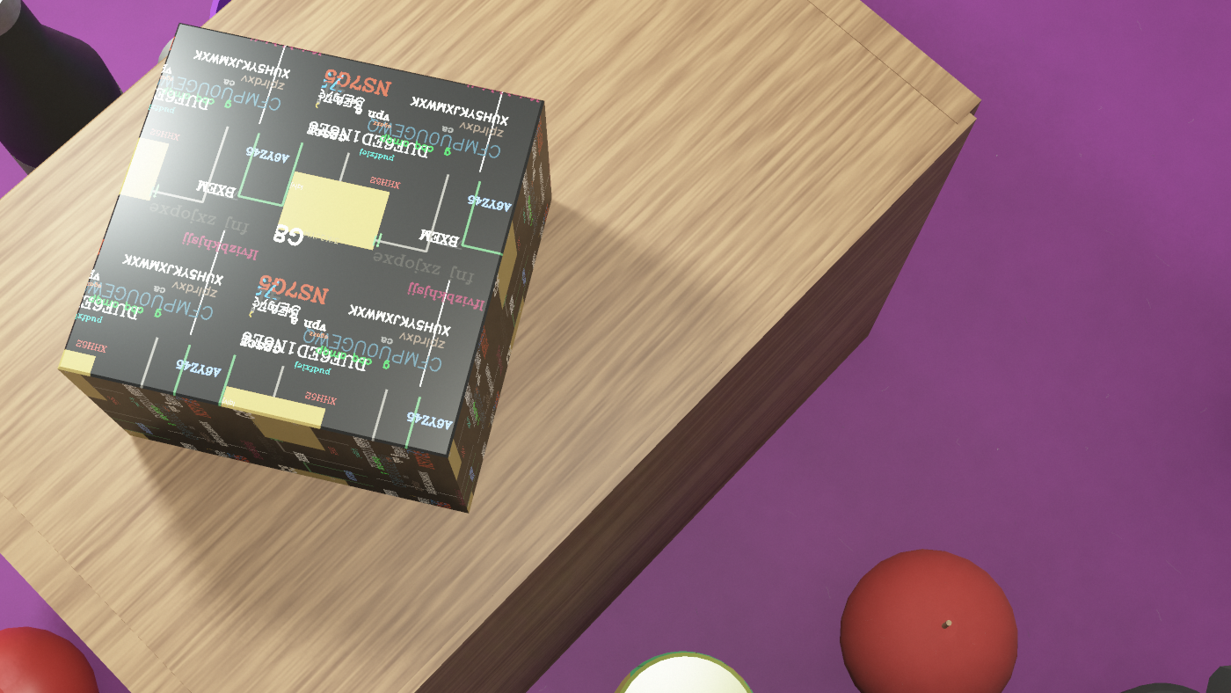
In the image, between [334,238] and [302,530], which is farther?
[302,530]

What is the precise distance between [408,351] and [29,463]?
0.16 meters

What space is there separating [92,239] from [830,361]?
37.1cm

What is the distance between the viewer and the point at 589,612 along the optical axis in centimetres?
77.7

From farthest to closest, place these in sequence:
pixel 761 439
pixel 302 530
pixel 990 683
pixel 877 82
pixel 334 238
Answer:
1. pixel 761 439
2. pixel 990 683
3. pixel 877 82
4. pixel 302 530
5. pixel 334 238

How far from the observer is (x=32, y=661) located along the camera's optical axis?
0.75 m

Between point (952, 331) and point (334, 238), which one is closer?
point (334, 238)

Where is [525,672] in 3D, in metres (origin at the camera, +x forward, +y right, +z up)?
(0.748, -0.041, -0.149)

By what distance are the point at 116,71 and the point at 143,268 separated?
443 mm

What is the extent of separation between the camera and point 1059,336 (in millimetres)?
867

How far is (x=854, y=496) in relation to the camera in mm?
839

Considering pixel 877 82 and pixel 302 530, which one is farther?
pixel 877 82

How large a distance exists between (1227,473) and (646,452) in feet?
1.34

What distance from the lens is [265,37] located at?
623 millimetres

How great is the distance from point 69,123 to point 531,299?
0.28m

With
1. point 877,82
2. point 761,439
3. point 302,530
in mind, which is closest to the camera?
point 302,530

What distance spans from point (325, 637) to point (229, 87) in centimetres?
18.6

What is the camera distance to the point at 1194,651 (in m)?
0.82

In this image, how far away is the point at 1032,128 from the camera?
2.964ft

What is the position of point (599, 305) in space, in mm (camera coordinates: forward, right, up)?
(591, -6, 15)

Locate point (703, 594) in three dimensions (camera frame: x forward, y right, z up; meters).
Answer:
(0.824, 0.045, -0.125)

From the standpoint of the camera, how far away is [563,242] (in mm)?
598

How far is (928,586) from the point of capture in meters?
0.75
